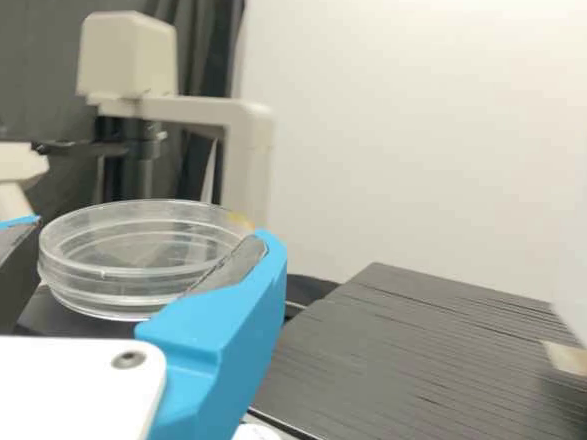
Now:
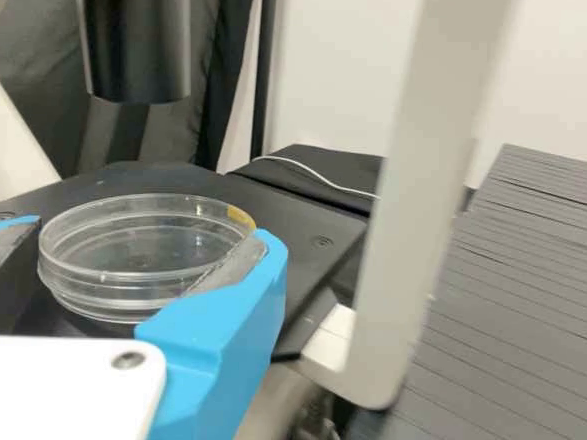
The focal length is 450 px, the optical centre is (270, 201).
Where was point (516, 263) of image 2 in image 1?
[341, 327]
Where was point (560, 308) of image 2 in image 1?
[355, 347]
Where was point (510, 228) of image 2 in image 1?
[349, 310]
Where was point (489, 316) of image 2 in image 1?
[310, 350]
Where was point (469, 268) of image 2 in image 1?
[310, 329]
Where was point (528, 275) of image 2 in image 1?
[345, 333]
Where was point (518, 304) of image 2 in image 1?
[330, 345]
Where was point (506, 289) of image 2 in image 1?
[327, 338]
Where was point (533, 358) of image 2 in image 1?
[325, 367]
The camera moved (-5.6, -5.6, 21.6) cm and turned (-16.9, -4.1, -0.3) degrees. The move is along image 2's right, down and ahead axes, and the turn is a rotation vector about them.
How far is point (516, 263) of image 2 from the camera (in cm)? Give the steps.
Same point in image 1: (341, 327)
Lens distortion: small
Without the rotation = (341, 327) rotated by (16.9, 4.1, 0.3) degrees = (371, 192)
Shift in x = 371 - 516 = -145 px
Pixels from centre = 371 - 270 = 101 px
Depth = (focal length * move right - pixels from centre * move ahead) / shift = (450 * (-5.6) - 101 * 21.6) / (-145) = (-2520 - 2181.6) / (-145) = -4701.6 / (-145) = 32.4 cm
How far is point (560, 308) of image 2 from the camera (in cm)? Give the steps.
Same point in image 1: (355, 347)
Lens distortion: small
Without the rotation = (355, 347) rotated by (16.9, 4.1, 0.3) degrees = (384, 211)
Shift in x = 384 - 560 = -176 px
Pixels from centre = 384 - 270 = 114 px
Depth = (focal length * move right - pixels from centre * move ahead) / shift = (450 * (-5.6) - 114 * 21.6) / (-176) = (-2520 - 2462.4) / (-176) = -4982.4 / (-176) = 28.3 cm
